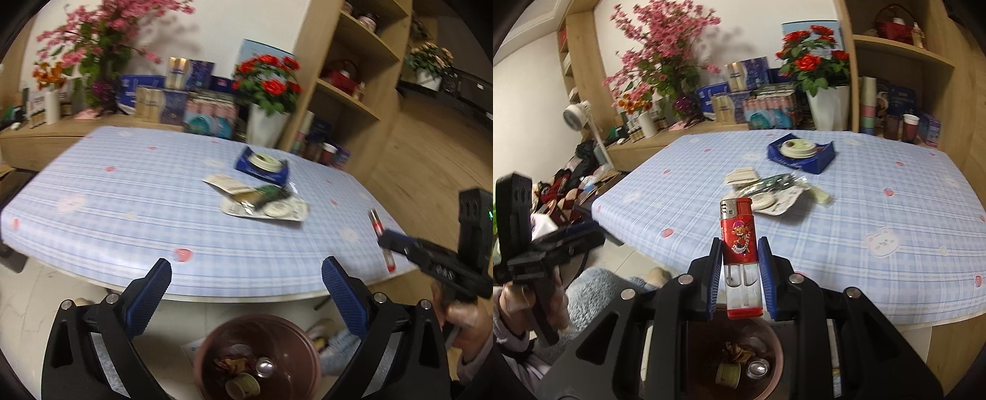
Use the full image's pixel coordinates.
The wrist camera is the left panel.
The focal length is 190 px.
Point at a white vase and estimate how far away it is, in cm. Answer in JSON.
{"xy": [266, 129], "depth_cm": 72.9}
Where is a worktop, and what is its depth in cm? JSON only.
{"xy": [123, 197], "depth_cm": 30.6}
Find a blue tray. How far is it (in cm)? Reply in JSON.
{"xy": [262, 174], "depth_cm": 49.2}
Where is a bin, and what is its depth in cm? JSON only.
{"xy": [308, 347], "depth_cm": 31.5}
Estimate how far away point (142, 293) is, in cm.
7.1
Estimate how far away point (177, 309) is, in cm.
60.5
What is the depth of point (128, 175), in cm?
36.0
